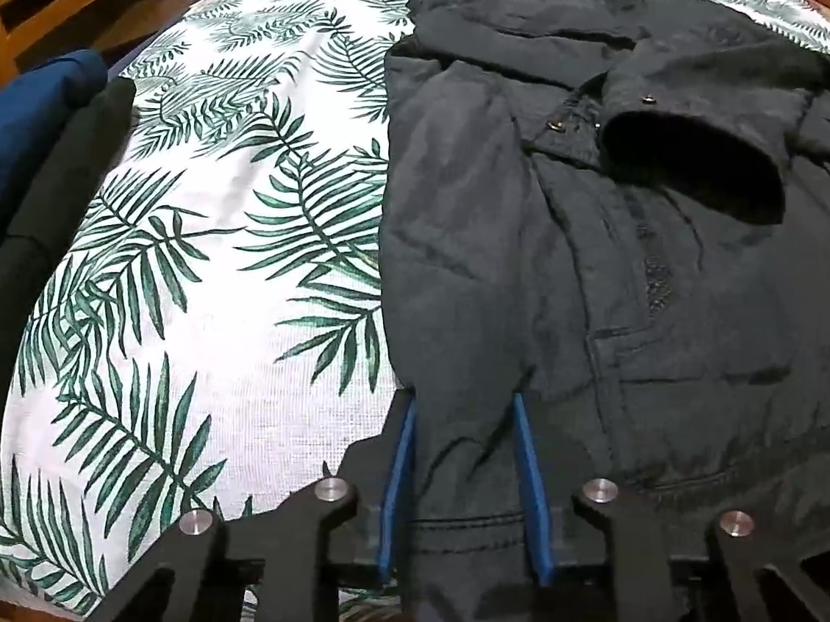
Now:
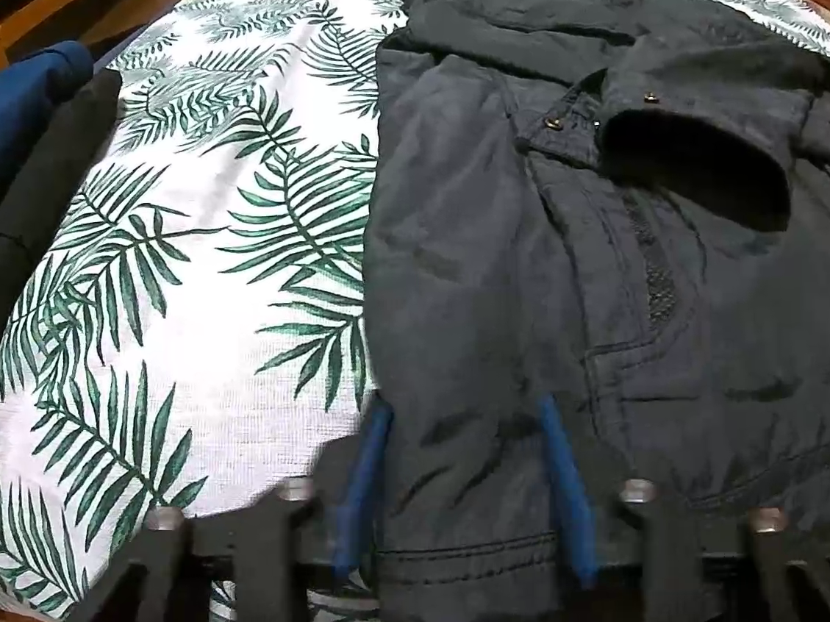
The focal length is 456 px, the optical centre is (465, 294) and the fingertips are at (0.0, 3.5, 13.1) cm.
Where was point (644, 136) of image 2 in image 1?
[642, 136]
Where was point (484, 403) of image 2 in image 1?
[493, 385]
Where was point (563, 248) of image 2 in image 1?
[566, 243]
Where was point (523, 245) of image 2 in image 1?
[528, 240]
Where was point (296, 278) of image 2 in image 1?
[313, 275]
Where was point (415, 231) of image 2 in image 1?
[426, 230]
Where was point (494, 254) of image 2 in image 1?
[501, 249]
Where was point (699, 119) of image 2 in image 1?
[695, 119]
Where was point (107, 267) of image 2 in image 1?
[128, 266]
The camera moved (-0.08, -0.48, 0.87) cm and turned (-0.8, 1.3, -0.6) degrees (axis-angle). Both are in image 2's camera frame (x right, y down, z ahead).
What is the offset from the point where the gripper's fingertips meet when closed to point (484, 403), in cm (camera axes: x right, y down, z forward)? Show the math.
In image 1: (493, 385)
Lens distortion: small
Corrected for the turn = (493, 385) rotated by (0.8, -1.3, 0.6) degrees = (482, 379)
Parallax in y = 379 - 403 = -24 px
Pixels from centre = 379 - 294 = 85 px
Depth = (focal length × move down - pixels from centre × move ahead) / parallax = (456 × (-0.48) - 85 × 0.87) / (-24) = (-218.88 - 73.95) / (-24) = -292.83 / (-24) = 12.2 cm
Right of the camera = (x - centre x) × depth / focal length = (484 - 465) × 12.2 / 456 = 0.5 cm
Down from the camera = (y - centre y) × depth / focal length = (403 - 294) × 12.2 / 456 = 2.9 cm
From the fingertips = (right, down, depth) - fingertips = (0.5, 2.9, 12.2) - (0.0, 3.5, 13.1) = (0.5, -0.6, -0.9) cm
Would the fingertips close on that exact spot? yes
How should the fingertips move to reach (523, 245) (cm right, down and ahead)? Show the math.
In image 1: (528, 240)
Lens distortion: small
Corrected for the turn = (528, 240) rotated by (0.8, -1.3, 0.6) degrees = (518, 234)
Parallax in y = 234 - 245 = -11 px
Pixels from centre = 234 - 294 = -60 px
Depth = (focal length × move down - pixels from centre × move ahead) / parallax = (456 × (-0.48) - (-60) × 0.87) / (-11) = (-218.88 - (-52.2)) / (-11) = -166.68 / (-11) = 15.2 cm
Right of the camera = (x - centre x) × depth / focal length = (523 - 465) × 15.2 / 456 = 1.9 cm
Down from the camera = (y - centre y) × depth / focal length = (245 - 294) × 15.2 / 456 = -1.6 cm
From the fingertips = (right, down, depth) - fingertips = (1.9, -1.6, 15.2) - (0.0, 3.5, 13.1) = (1.9, -5.1, 2.1) cm
Would the fingertips close on that exact spot? no
